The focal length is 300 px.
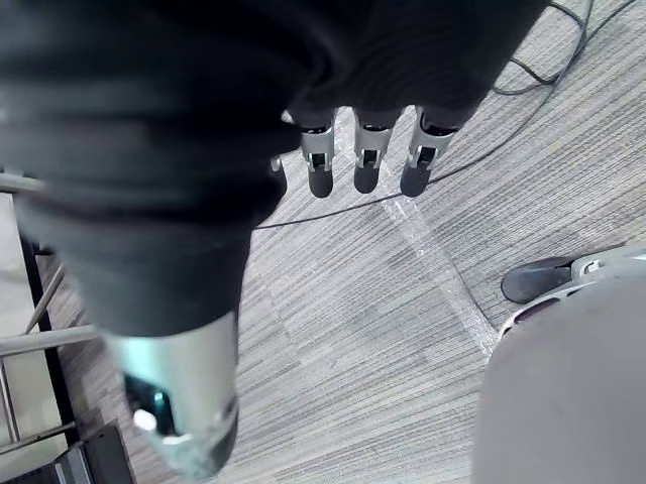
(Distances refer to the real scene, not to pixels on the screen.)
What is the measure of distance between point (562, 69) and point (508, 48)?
1.968 ft

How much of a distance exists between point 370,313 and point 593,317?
494 mm

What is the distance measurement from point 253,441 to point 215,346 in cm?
87.7

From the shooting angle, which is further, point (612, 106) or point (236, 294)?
point (612, 106)

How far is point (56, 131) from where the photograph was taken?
0.142ft

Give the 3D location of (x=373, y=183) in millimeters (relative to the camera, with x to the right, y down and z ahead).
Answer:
(36, -43, 186)

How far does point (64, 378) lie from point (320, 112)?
5.983ft

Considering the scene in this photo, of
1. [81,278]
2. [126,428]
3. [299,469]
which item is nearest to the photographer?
[81,278]

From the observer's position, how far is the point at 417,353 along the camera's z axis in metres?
0.595

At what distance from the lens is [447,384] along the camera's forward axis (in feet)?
1.861

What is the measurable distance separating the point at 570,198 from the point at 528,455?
1.661 ft

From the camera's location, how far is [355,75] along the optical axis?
0.227ft

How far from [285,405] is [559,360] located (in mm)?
707

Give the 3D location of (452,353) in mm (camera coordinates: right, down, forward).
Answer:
(255, 185, 564)

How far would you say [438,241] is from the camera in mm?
581

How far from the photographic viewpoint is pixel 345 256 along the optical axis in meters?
0.680

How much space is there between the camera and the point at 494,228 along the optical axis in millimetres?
535

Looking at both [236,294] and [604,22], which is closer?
[236,294]

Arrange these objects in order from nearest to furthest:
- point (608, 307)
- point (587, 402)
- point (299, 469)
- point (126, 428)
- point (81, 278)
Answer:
1. point (81, 278)
2. point (587, 402)
3. point (608, 307)
4. point (299, 469)
5. point (126, 428)

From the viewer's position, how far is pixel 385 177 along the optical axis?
0.637 metres

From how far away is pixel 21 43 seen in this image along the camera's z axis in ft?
0.123

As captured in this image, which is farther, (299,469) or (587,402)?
(299,469)

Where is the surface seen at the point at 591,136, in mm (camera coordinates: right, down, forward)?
(433, -182, 471)
